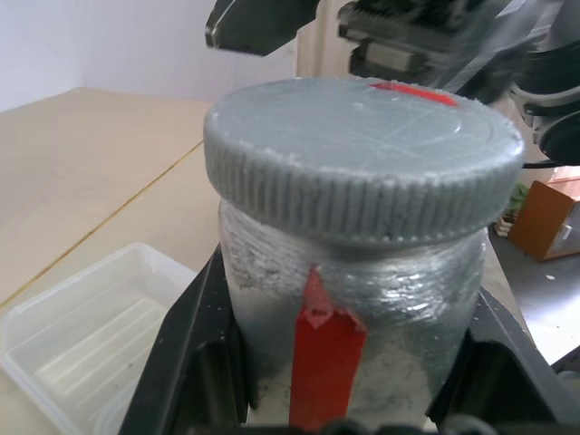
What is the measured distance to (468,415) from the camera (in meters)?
0.064

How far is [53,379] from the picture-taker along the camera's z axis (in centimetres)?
19.5

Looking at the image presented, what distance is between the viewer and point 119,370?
20.3 cm

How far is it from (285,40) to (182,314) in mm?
106

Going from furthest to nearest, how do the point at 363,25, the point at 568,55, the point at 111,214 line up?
the point at 111,214 → the point at 568,55 → the point at 363,25

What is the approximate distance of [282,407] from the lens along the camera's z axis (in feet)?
0.213

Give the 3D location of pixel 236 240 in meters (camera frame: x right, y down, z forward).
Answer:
(-0.009, 0.003, 0.058)

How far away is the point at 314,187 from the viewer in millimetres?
50

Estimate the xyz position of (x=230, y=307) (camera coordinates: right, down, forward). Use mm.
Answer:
(-11, 16, 65)

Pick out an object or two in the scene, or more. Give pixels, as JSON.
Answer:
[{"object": "jar", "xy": [351, 306]}]

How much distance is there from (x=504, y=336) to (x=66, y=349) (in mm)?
236

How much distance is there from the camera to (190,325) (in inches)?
2.44

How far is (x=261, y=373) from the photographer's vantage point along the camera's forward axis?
6.4 cm

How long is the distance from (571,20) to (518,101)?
5.9cm

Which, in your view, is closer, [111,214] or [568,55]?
[568,55]

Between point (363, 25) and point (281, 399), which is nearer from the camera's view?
point (281, 399)

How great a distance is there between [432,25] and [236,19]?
0.059 metres

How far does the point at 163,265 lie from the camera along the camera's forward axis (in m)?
0.260
